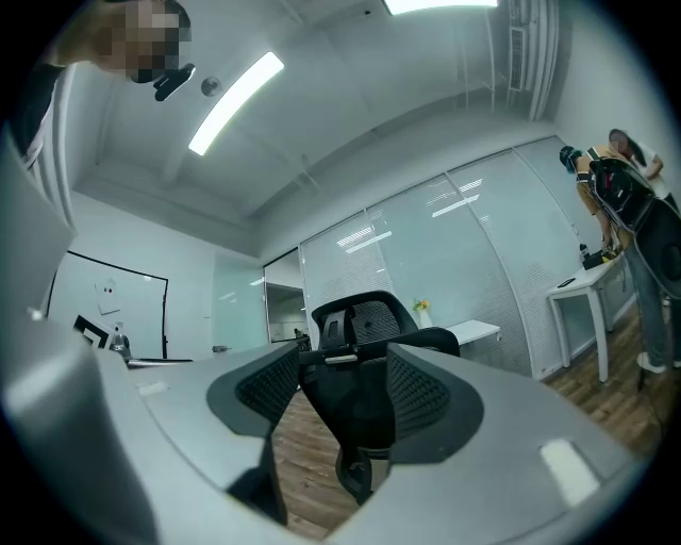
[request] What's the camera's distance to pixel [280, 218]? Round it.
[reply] Its depth is about 2.8 m.
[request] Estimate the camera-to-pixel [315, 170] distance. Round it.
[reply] 2.5 m or so.
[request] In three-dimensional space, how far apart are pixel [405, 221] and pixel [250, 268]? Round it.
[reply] Roughly 2.5 m in a straight line.
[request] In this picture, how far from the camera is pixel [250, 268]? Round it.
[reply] I'd estimate 2.5 m.
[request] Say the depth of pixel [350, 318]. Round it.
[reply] Around 0.4 m.
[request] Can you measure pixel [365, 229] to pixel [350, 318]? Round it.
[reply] My estimate is 1.6 m.
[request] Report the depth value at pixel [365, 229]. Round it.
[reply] Pixel [365, 229] sits about 1.9 m away.
